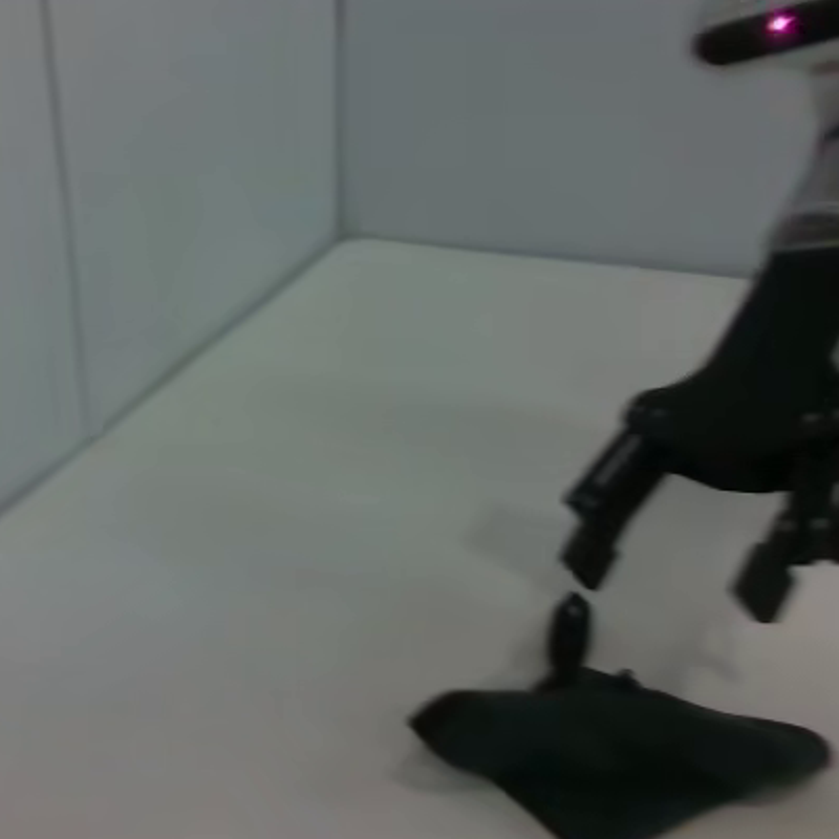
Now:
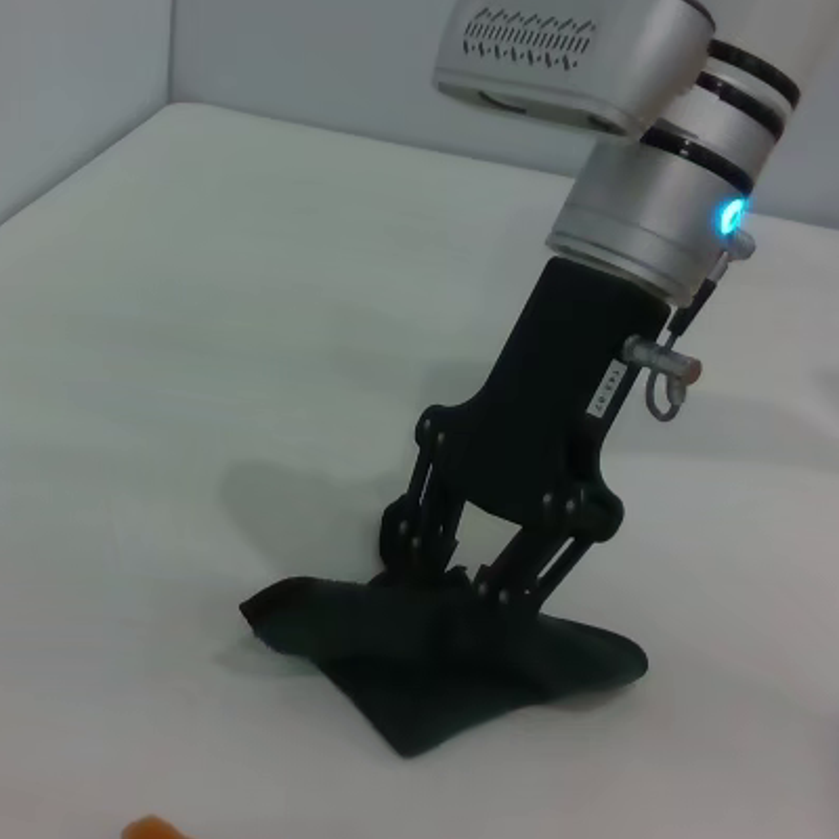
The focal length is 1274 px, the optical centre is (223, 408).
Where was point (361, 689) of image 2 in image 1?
[544, 801]
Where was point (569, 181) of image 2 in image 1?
[745, 279]
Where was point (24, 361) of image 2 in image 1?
[203, 494]
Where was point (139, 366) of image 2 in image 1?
[312, 491]
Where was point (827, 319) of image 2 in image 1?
out of view
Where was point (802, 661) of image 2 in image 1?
out of view
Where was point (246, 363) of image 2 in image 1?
[417, 483]
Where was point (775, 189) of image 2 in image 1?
out of view
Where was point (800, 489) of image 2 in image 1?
out of view
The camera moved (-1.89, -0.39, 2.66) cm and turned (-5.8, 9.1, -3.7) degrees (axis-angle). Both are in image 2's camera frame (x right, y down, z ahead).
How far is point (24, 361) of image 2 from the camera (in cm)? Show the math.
Same point in image 1: (203, 494)
Lens distortion: small
Corrected for the turn = (203, 494) rotated by (5.8, -9.1, 3.7) degrees = (-3, 357)
Shift in x = -3 − 24 = -27 px
Pixels from centre = -3 − 223 = -226 px
Depth = (focal length × move right − pixels from centre × move ahead) ÷ shift = (1274 × (-1.89) − (-226) × 2.66) ÷ (-27) = (-2407.86 − (-601.16)) ÷ (-27) = -1806.7 ÷ (-27) = 66.9 cm
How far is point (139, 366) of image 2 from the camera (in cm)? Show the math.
Same point in image 1: (312, 491)
Lens distortion: small
Corrected for the turn = (312, 491) rotated by (5.8, -9.1, 3.7) degrees = (108, 361)
Shift in x = 108 − 139 = -31 px
Pixels from centre = 108 − 223 = -115 px
Depth = (focal length × move right − pixels from centre × move ahead) ÷ shift = (1274 × (-1.89) − (-115) × 2.66) ÷ (-31) = (-2407.86 − (-305.9)) ÷ (-31) = -2101.96 ÷ (-31) = 67.8 cm
